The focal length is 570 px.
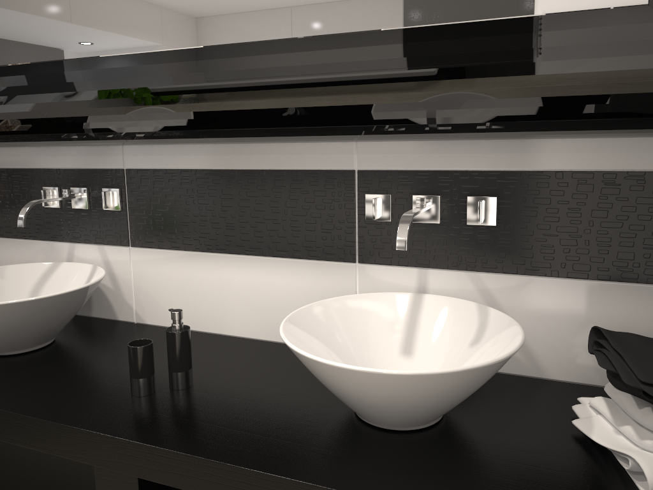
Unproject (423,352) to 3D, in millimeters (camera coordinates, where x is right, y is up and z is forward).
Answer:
(255, -331, 1482)

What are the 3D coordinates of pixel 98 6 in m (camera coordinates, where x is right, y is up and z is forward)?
(-0.64, 0.62, 1.59)

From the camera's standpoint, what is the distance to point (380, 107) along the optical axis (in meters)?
1.37

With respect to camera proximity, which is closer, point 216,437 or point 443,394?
point 443,394

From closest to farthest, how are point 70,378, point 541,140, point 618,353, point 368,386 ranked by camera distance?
point 368,386 < point 618,353 < point 541,140 < point 70,378

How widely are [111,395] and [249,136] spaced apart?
0.79 m

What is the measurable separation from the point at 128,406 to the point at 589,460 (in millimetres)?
1052

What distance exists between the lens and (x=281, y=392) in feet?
4.81

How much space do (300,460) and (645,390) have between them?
2.20 ft

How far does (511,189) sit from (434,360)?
0.49 m

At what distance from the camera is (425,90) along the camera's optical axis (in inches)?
51.4

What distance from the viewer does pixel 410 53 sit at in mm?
1284

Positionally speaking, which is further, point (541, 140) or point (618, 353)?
point (541, 140)

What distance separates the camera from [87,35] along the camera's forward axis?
5.32 feet

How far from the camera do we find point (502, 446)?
3.91 feet

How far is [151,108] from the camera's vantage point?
162cm

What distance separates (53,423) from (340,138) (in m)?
1.00

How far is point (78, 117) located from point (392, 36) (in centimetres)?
102

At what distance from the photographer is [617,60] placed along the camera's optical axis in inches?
44.7

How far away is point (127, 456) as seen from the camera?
125 centimetres

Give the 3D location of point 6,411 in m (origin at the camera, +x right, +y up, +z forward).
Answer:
(-0.78, -0.45, 1.39)

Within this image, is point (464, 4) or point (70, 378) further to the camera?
point (70, 378)

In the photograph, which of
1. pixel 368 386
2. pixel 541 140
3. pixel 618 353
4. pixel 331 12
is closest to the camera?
pixel 368 386
